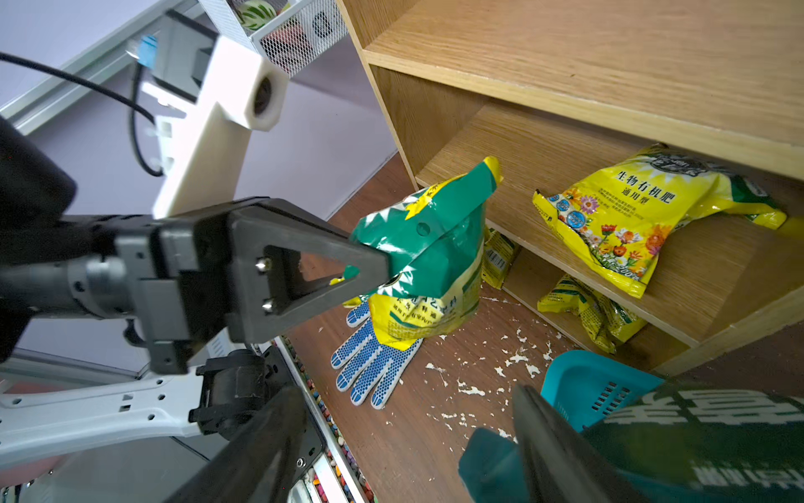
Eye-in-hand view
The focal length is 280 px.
the basket at (590, 385) horizontal side vs hand = Right
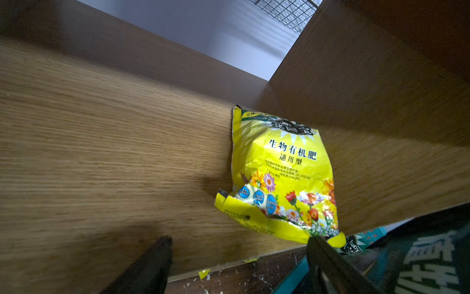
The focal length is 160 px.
the yellow fertilizer bag at (281, 201) horizontal side vs hand = Right
